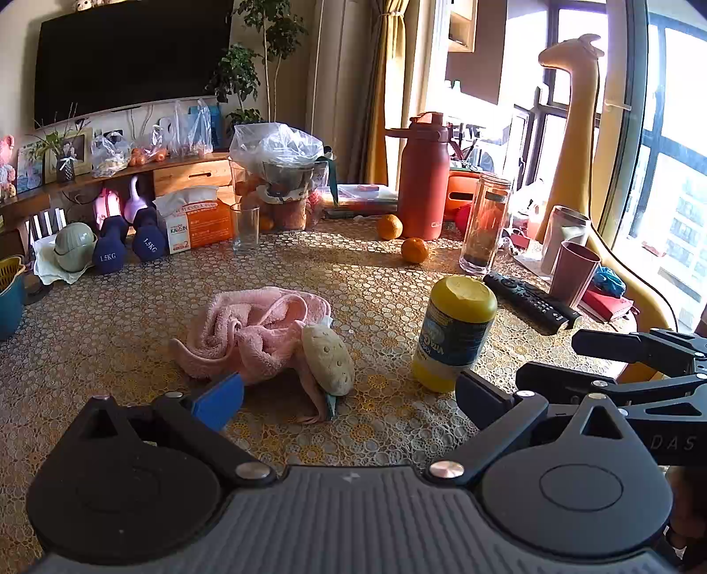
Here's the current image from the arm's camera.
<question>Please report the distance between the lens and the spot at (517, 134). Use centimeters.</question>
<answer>~229 centimeters.</answer>
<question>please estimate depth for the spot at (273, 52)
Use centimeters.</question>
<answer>~148 centimeters.</answer>
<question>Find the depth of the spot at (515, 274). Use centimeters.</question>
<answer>~58 centimeters.</answer>
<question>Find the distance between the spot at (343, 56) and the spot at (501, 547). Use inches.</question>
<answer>~78 inches.</answer>
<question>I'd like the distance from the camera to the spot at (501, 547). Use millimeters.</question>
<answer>~38 millimeters.</answer>
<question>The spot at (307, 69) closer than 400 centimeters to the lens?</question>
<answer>Yes.</answer>
